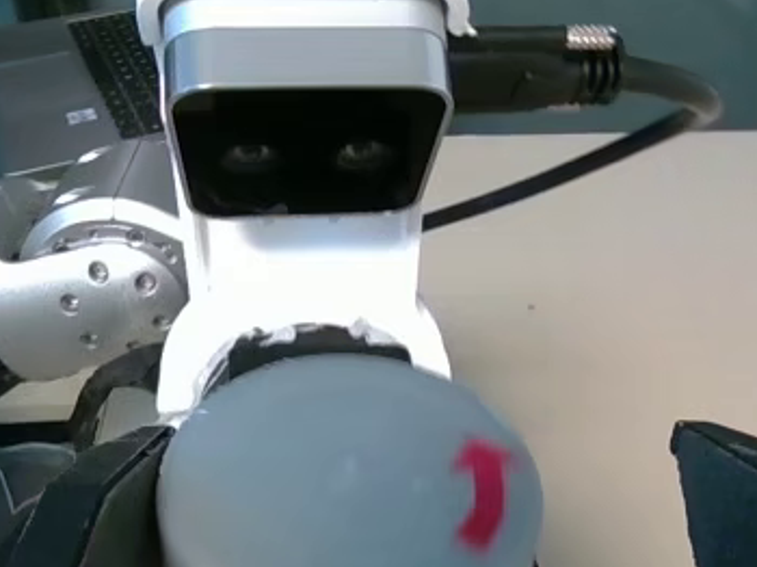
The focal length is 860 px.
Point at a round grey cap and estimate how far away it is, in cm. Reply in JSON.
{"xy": [351, 503], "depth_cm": 10.6}
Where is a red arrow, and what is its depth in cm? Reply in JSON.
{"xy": [474, 533], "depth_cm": 10.5}
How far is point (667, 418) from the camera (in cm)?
40.9
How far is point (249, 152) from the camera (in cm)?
12.8
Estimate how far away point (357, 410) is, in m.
0.118
